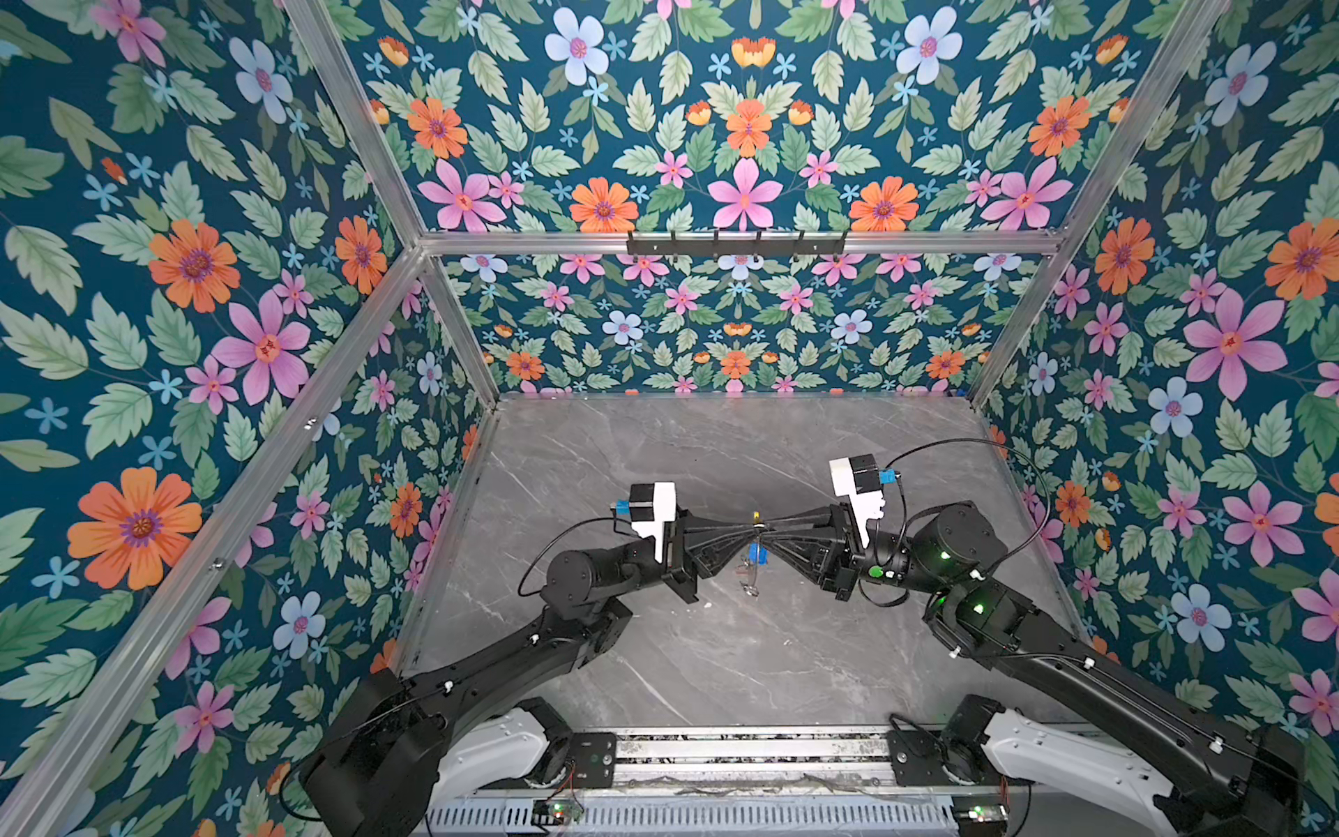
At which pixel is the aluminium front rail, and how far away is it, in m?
(792, 765), 0.760 m
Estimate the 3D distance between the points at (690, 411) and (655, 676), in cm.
58.6
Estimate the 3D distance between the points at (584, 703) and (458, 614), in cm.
28.2
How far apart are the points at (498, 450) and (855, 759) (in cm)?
90.2
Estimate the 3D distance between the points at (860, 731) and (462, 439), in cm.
98.9
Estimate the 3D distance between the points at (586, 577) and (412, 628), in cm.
61.8
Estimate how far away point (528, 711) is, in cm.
65.7
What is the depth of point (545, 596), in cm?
54.1
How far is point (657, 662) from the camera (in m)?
0.849
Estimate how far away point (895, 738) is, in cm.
76.9
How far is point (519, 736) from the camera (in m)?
0.606
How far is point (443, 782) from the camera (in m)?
0.475
